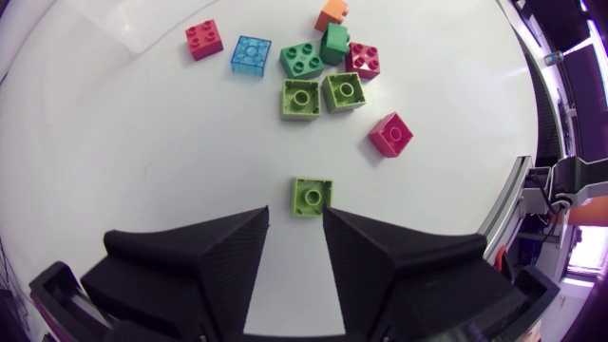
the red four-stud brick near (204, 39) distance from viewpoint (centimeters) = 17
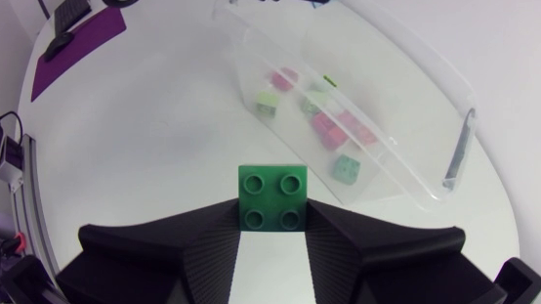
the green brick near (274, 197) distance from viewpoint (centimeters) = 10
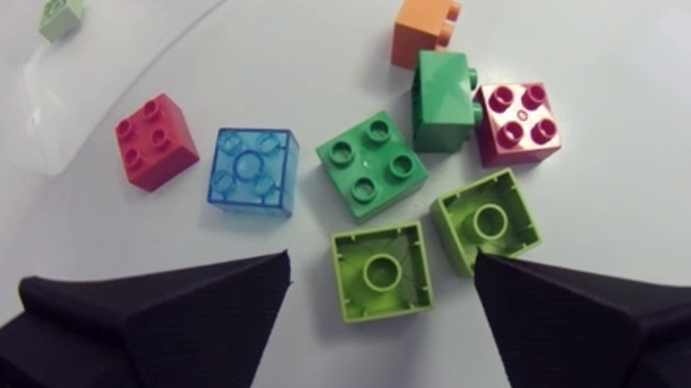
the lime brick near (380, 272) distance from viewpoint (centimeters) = 13
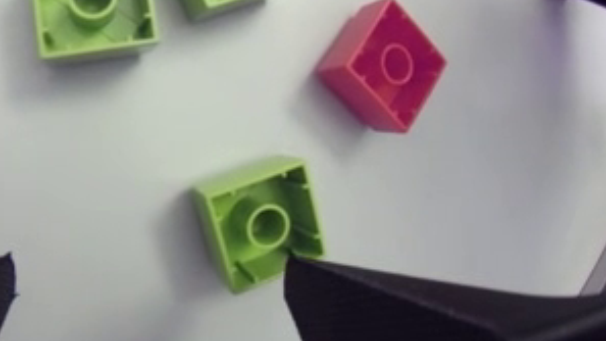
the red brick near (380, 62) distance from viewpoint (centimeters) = 15
